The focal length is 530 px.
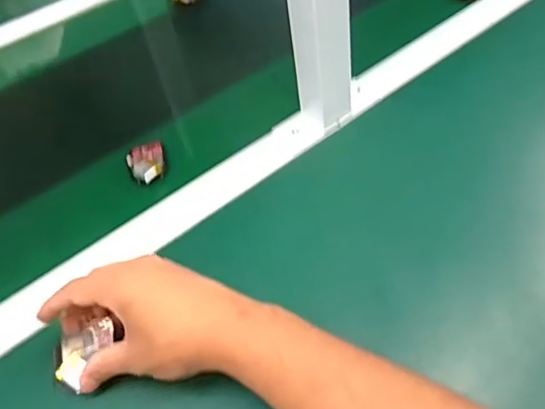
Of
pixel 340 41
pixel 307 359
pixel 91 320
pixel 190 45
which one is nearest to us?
pixel 307 359

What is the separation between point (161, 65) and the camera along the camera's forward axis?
0.894 metres

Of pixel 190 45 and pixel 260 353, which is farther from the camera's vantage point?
pixel 190 45

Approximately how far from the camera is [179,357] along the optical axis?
367 mm

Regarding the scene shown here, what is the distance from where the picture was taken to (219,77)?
0.892m

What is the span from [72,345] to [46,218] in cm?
13.4

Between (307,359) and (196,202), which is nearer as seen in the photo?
(307,359)

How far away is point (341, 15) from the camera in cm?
44.9

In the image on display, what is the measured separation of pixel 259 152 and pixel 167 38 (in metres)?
0.428

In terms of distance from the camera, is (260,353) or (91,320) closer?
(260,353)

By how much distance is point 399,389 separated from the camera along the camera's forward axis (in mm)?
331

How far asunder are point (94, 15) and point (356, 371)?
2.226ft

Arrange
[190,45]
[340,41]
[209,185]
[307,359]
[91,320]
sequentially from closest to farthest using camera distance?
[307,359], [91,320], [340,41], [209,185], [190,45]

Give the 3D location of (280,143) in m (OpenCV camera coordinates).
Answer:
(0.008, -0.064, 0.536)

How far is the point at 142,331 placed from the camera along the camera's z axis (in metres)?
0.367

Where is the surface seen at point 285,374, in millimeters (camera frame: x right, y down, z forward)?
(9, 99, 342)

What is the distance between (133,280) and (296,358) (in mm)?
121

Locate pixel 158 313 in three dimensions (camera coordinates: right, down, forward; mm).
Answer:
(-73, 67, 365)

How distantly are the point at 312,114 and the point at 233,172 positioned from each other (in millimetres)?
102

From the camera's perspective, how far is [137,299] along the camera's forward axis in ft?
1.204

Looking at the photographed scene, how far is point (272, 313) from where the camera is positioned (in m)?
0.372

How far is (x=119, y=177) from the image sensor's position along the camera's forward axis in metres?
0.527

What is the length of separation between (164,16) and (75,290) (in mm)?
568
